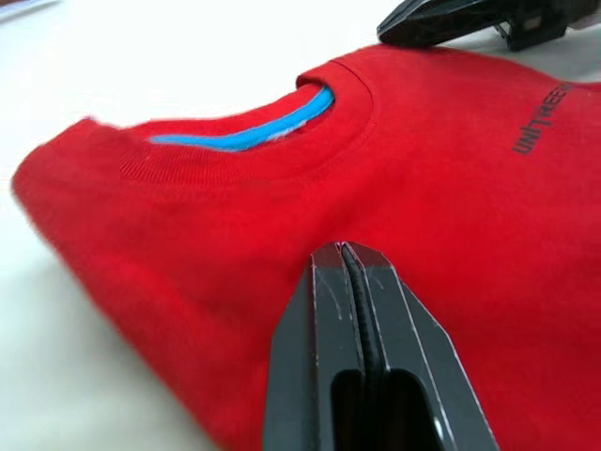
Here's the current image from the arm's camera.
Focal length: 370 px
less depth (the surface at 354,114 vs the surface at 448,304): surface at 448,304
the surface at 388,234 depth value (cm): 10.8
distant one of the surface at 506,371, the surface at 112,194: surface at 112,194
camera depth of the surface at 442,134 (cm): 13.6
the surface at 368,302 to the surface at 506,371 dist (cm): 4.2
